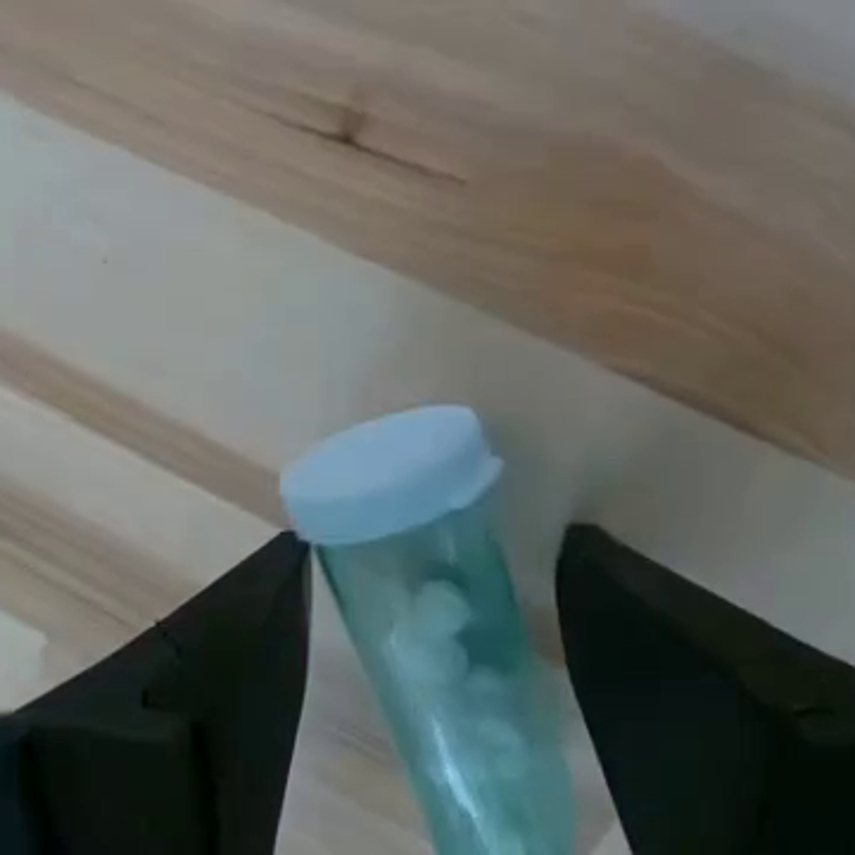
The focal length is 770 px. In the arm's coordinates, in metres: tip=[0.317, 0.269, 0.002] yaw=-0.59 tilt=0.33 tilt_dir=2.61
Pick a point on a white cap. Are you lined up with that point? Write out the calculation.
White cap: pixel (407, 466)
Spot straight below the gripper: (440, 560)
Gap right in the image ≈ -0.004 m
Gap up in the image ≈ 0.017 m
Image right, in the arm's axes = (cos(yaw), sin(yaw)) = (cos(-0.59), sin(-0.59)) = (0.831, -0.556)
Image up, in the arm's axes = (-sin(yaw), cos(yaw)) = (0.556, 0.831)
Move = gap right × image right + gap up × image up = -0.004 × (0.831, -0.556) + 0.017 × (0.556, 0.831) = (0.006, 0.016) m
Goal = tip + move = (0.317, 0.269) + (0.006, 0.016) = (0.323, 0.285) m
Distance to move = √(0.006² + 0.016²) = 0.017 m
Lined up (within 0.02 m)? 0.017 < 0.02, so yes
